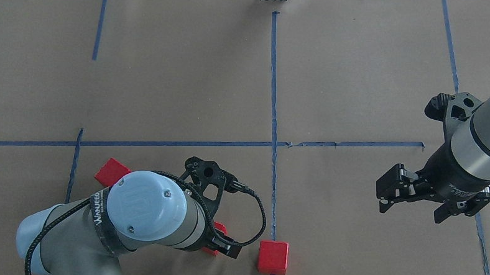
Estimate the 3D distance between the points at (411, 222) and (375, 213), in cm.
6.9
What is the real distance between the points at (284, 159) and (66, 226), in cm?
48.1
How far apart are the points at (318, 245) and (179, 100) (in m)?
0.43
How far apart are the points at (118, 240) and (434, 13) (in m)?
0.90
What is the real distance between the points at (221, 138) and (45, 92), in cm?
39.9
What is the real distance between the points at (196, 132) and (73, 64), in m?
0.34
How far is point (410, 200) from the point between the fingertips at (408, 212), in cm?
7.4
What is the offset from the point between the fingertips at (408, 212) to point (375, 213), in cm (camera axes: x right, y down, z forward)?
-1.4, 0.9, 17.4
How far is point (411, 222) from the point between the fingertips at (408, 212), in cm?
17.6
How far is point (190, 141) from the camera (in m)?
0.90
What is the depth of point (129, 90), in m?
0.94
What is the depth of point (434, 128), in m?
0.92
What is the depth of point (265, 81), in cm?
94.8
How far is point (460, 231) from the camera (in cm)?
83.3
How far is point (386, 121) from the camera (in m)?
0.92
